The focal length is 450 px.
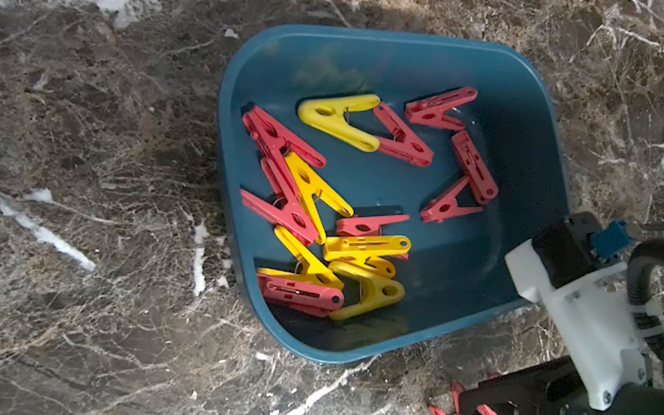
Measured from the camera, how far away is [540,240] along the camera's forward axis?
24.3 cm

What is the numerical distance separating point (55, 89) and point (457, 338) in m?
0.298

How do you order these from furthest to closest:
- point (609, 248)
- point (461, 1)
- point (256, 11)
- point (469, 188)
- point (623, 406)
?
point (461, 1), point (469, 188), point (256, 11), point (609, 248), point (623, 406)

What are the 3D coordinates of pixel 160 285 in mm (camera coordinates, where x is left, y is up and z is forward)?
(95, -42, 251)

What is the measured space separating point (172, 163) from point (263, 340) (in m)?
0.111

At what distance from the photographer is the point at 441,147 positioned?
0.357 meters

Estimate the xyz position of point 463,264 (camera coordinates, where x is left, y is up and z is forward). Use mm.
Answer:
(-103, -43, 344)

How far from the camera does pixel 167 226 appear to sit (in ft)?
0.851

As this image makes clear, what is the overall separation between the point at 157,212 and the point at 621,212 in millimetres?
449

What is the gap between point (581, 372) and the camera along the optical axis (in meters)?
0.217

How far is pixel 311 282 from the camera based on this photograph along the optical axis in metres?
0.272

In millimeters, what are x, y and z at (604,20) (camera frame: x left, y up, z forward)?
(-299, 188, 498)

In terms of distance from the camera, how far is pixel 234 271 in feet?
0.886

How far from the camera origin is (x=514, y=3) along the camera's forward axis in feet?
1.422

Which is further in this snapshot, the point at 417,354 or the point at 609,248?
the point at 417,354

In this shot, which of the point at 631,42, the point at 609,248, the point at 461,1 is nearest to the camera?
the point at 609,248

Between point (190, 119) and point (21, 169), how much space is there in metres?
0.089

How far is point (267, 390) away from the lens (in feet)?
0.867

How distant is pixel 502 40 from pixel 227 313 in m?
0.332

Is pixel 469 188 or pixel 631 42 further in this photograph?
pixel 631 42

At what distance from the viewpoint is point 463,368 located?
33.2 centimetres

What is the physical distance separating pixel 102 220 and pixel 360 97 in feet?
0.578

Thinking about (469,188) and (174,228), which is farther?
(469,188)
